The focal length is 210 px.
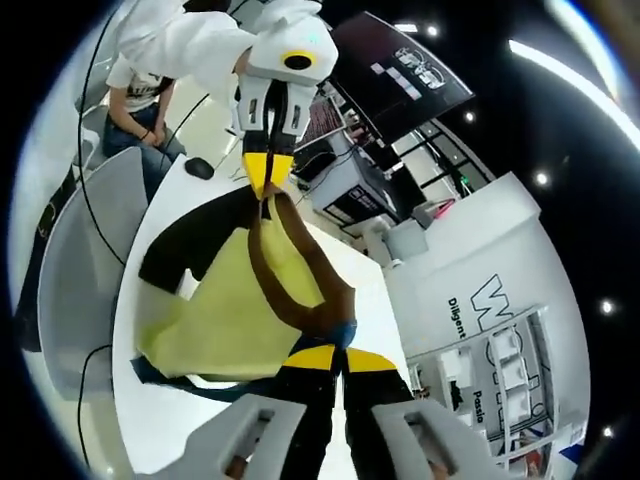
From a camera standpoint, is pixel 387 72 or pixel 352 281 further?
pixel 352 281

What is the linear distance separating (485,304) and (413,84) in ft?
8.348

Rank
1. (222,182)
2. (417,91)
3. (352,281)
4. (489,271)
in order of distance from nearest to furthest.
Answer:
(417,91), (222,182), (352,281), (489,271)

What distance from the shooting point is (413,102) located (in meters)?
0.477

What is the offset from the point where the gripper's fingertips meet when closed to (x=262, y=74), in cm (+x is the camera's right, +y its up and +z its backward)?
(-7.5, 21.6, -0.8)

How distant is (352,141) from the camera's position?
278.1 centimetres

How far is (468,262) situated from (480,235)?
406 millimetres

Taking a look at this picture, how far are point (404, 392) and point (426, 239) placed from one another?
2.724 meters

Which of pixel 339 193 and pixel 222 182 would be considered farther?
pixel 339 193

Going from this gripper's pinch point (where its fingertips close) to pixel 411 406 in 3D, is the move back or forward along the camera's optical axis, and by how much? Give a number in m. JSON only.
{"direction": "back", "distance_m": 0.076}

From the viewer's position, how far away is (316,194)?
259.6cm

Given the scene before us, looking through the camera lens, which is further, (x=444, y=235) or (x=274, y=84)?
(x=444, y=235)

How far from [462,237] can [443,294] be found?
2.513 ft

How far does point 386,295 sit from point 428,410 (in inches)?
45.74

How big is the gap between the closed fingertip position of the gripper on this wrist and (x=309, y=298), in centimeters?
3.7

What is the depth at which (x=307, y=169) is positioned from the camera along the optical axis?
8.425 ft

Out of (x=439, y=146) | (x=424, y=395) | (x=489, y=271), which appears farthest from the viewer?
(x=439, y=146)

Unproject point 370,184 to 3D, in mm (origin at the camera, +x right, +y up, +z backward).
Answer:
(436, 732, -2285)

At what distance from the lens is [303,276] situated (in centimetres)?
15.1

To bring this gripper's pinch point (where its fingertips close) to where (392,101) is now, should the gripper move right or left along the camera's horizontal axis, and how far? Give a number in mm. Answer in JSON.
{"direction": "right", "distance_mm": 172}

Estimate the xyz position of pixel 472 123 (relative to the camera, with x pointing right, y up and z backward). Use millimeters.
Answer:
(2615, 2342, -2756)

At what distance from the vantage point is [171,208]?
15.81 inches

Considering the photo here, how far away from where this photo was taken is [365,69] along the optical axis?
19.94 inches

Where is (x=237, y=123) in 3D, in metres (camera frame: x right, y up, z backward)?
(-0.089, 0.118, -0.158)

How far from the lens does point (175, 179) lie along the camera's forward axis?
1.432 feet

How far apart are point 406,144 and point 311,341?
16.124ft

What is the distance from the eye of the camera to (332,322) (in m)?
0.123
